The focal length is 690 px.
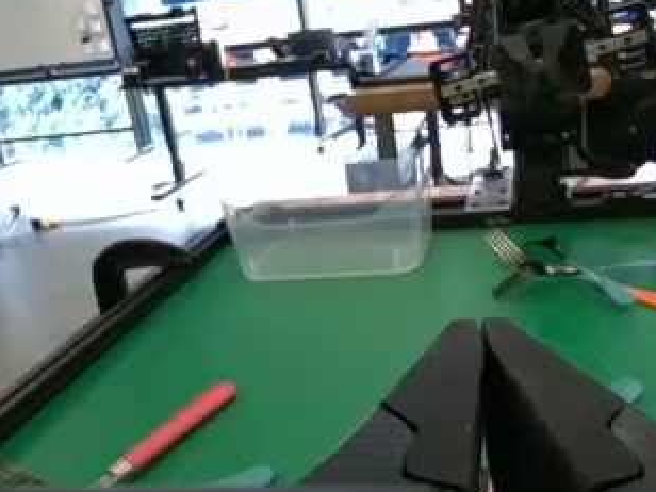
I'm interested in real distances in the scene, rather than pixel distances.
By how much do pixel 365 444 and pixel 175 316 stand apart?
23.63 inches

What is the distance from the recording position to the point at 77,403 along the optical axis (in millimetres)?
521

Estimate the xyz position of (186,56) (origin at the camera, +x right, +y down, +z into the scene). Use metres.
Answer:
(-0.831, -1.134, 4.223)

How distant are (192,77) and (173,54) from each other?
0.184 m

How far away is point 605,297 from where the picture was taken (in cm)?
54.1

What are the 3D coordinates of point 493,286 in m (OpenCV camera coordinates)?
(0.146, 0.036, 0.597)

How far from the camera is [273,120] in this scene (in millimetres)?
4295

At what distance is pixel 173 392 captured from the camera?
0.513 m

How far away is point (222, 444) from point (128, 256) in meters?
0.346

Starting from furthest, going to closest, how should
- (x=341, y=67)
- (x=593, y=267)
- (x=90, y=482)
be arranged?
(x=341, y=67) > (x=593, y=267) > (x=90, y=482)

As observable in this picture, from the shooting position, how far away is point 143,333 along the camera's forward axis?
623 millimetres

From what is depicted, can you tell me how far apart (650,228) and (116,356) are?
0.513m

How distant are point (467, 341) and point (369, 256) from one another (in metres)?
0.568

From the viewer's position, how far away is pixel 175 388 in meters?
0.516

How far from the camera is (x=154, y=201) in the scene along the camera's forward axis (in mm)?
4455

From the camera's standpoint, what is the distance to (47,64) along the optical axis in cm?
450.8

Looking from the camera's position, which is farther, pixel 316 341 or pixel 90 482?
pixel 316 341

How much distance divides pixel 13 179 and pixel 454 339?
528.8cm

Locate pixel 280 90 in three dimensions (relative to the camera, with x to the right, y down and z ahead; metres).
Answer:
(-0.278, -0.944, 4.229)

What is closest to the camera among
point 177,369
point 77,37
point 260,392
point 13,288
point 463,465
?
point 463,465

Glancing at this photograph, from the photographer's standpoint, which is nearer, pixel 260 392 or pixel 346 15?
pixel 260 392

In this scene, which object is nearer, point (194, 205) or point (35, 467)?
point (35, 467)

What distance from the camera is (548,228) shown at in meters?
0.710
